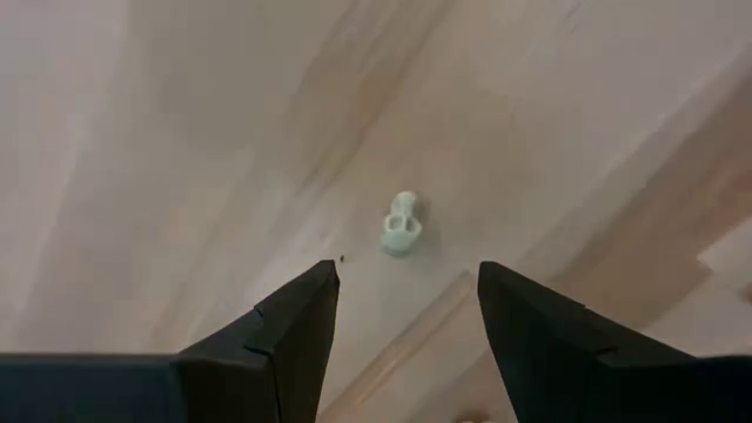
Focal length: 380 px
distance from fingertips to the pale whitish trinket seen at (400,223)?
2.5cm.
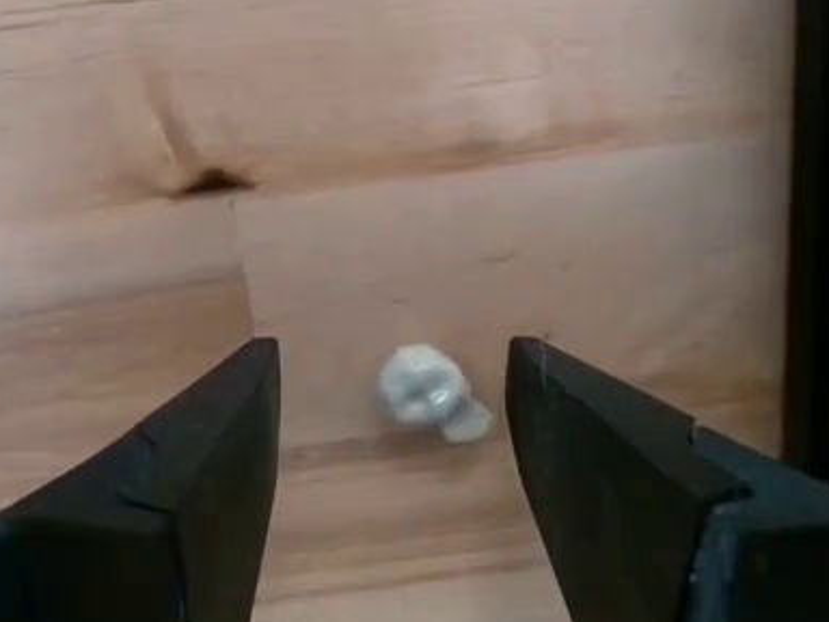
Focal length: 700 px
distance from fingertips to the small pale whitish trinket seen at (430,394)?
1.1cm.
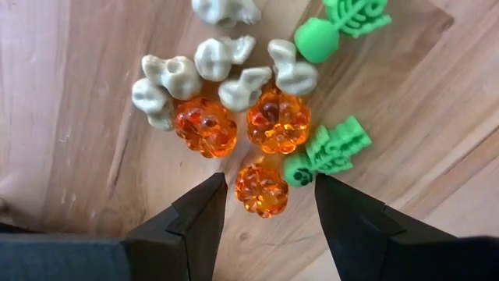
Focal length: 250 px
distance from fingertips to the green skeleton seen at (331,148)?
3.0cm.
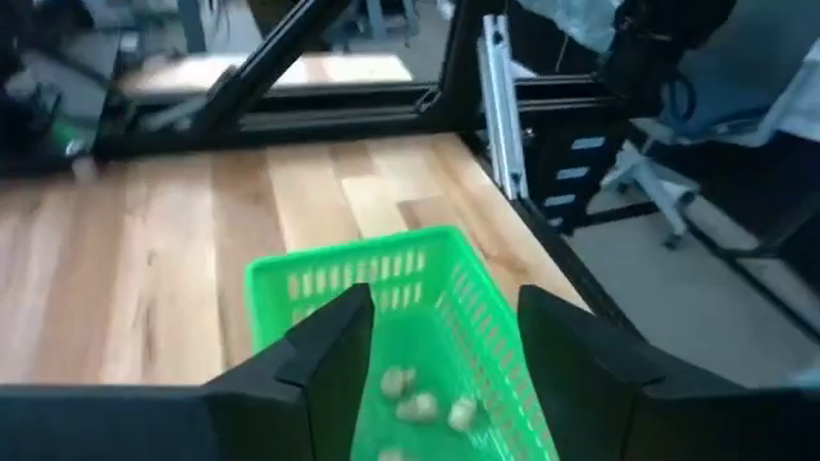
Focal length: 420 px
distance from fingertips to the pale whitish trinkets seen at (417,409)?
12.4cm.
